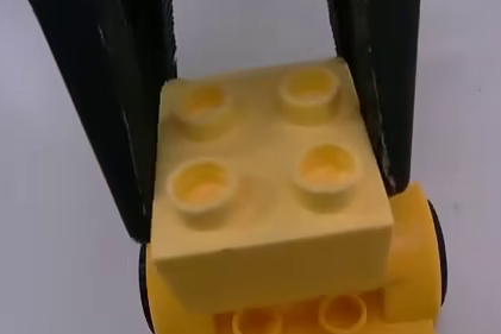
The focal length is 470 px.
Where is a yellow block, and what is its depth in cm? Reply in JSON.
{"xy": [273, 206], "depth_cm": 6.6}
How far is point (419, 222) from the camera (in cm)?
9.2
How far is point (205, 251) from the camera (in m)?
0.063
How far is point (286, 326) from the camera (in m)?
0.089
